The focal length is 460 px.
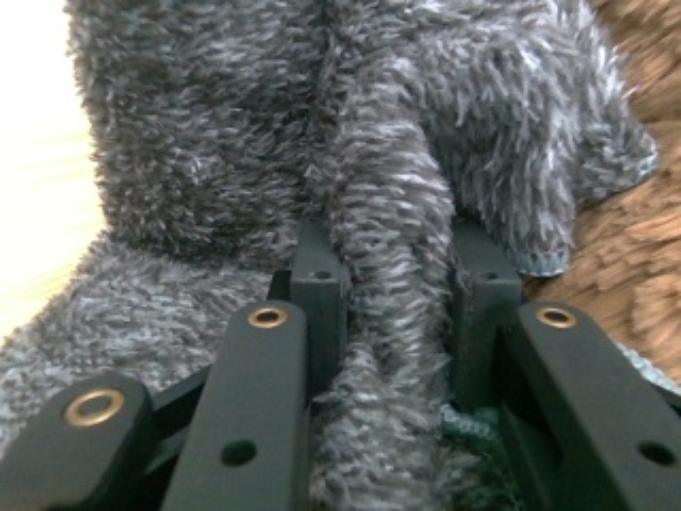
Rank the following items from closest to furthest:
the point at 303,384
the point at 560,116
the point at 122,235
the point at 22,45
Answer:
the point at 303,384 → the point at 560,116 → the point at 122,235 → the point at 22,45

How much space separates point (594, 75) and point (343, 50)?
0.052 metres

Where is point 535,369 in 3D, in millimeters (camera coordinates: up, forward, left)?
(-17, 67, -29)

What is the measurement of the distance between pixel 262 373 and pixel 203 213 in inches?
2.59

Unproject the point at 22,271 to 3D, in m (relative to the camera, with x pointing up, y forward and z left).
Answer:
(-0.004, 0.133, 0.090)

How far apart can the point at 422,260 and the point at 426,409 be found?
0.091 ft

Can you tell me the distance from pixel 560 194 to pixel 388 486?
0.065 meters

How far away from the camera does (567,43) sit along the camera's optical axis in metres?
0.087

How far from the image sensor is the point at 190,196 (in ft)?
0.380

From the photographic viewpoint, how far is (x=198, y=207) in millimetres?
118

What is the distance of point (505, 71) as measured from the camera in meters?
0.085

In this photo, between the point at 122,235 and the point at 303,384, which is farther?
the point at 122,235

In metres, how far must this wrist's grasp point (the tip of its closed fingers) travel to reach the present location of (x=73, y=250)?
0.096

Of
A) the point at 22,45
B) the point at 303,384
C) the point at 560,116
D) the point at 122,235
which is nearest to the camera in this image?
the point at 303,384

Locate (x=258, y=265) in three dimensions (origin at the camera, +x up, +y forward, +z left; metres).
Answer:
(-0.002, 0.121, 0.021)

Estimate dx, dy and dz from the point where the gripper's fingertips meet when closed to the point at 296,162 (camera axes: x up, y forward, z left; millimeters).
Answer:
(25, 5, 25)

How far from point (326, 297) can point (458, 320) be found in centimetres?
2.5

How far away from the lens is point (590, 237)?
9.8cm

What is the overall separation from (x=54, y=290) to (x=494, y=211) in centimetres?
11.9

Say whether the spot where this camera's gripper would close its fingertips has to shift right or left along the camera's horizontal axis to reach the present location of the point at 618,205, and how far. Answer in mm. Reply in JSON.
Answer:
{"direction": "right", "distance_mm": 46}

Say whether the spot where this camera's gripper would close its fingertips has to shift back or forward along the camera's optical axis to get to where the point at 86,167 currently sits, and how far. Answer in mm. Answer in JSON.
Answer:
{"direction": "forward", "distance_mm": 40}

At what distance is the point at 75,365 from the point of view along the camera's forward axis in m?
0.098

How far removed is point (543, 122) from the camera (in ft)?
0.285

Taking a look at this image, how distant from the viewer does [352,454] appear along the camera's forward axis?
0.254 feet

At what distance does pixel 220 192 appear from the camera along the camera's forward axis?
11.6 cm
